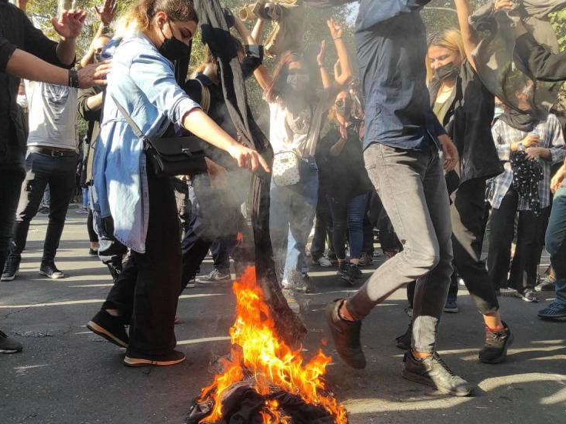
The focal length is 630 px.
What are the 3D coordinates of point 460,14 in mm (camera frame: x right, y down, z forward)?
(1063, -1187, 3820)

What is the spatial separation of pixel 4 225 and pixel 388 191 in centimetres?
222

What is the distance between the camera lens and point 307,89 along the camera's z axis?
580 cm

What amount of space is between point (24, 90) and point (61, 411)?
5.64 m

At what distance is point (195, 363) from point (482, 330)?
226 cm

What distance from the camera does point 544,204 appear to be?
6.25 metres

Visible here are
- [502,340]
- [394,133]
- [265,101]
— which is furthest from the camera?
[265,101]

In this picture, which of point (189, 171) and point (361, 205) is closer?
point (189, 171)

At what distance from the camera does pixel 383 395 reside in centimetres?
324

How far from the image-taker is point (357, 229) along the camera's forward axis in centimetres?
732

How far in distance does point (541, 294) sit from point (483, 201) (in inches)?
106

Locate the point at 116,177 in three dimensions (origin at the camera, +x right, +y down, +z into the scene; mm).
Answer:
(-862, -179, 3234)

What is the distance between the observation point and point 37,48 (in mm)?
3734

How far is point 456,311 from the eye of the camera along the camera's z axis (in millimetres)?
5340

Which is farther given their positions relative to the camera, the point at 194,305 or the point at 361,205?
the point at 361,205

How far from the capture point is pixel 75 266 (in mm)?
7204

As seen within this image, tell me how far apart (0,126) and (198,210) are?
5.00 feet

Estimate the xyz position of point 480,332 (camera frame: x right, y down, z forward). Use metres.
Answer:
(1.44, 0.88, 4.66)

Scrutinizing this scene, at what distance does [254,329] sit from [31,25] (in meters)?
2.28

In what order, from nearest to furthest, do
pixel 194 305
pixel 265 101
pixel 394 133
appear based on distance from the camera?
pixel 394 133 < pixel 194 305 < pixel 265 101

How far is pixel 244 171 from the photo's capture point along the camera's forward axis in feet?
13.5

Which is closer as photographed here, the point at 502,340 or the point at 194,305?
the point at 502,340

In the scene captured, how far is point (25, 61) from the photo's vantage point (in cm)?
296
